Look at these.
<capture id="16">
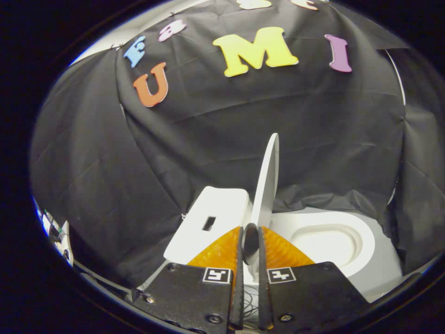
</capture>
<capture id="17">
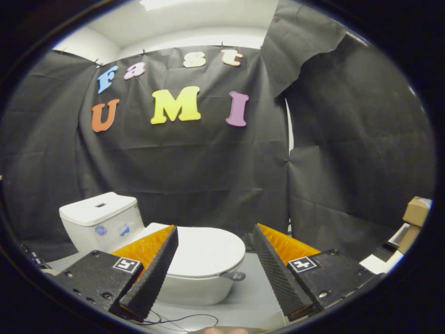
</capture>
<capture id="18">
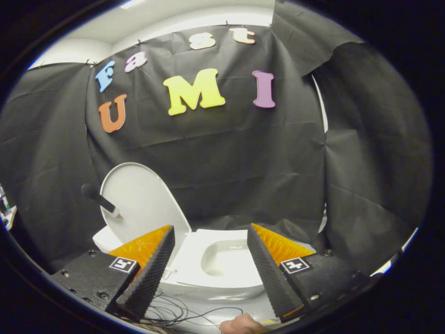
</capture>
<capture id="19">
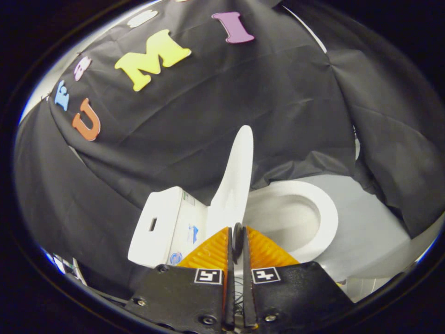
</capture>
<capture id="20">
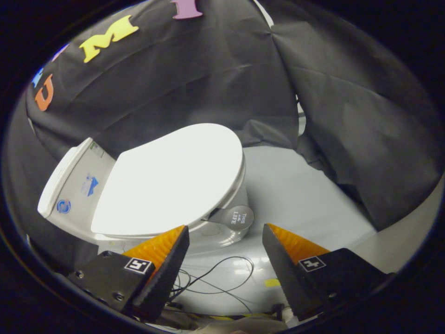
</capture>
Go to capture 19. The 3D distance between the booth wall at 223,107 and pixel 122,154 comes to 88 centimeters.
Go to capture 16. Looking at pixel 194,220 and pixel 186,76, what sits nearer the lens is pixel 194,220.
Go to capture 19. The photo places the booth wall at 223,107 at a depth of 79 centimeters.
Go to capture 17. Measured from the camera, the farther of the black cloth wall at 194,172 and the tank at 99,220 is the black cloth wall.
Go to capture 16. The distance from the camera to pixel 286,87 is 63 centimeters.
